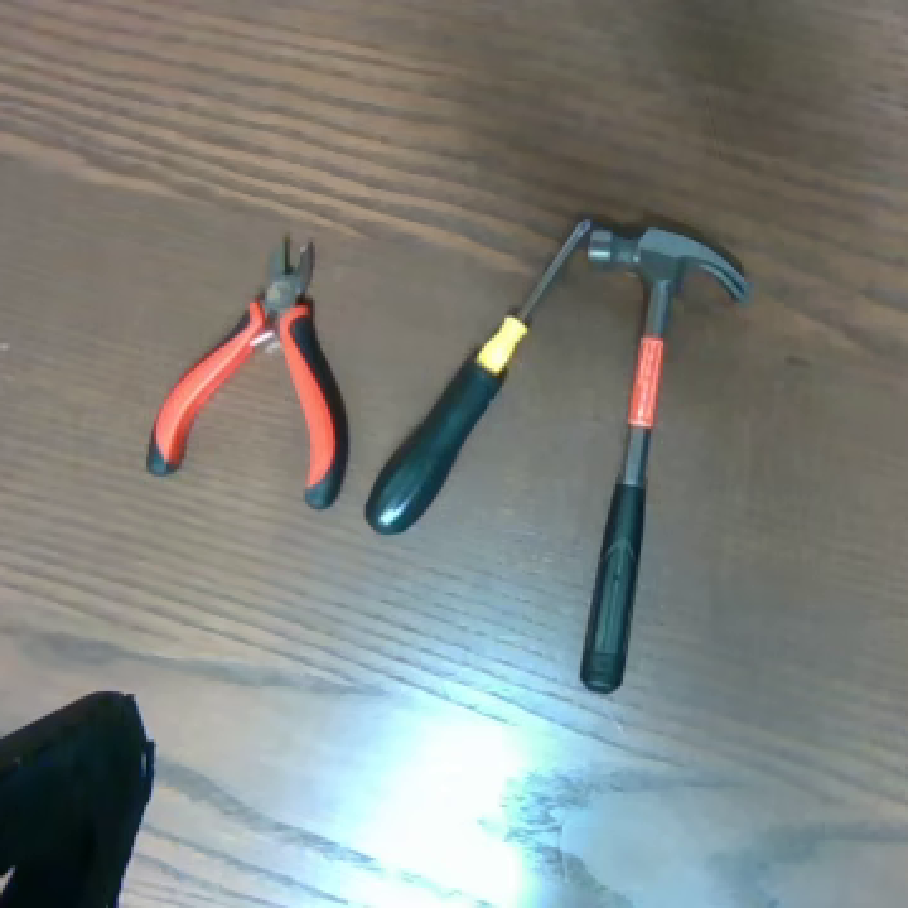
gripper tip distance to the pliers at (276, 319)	280 mm.
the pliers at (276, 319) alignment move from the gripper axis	Left by 111 mm, then down by 26 mm.
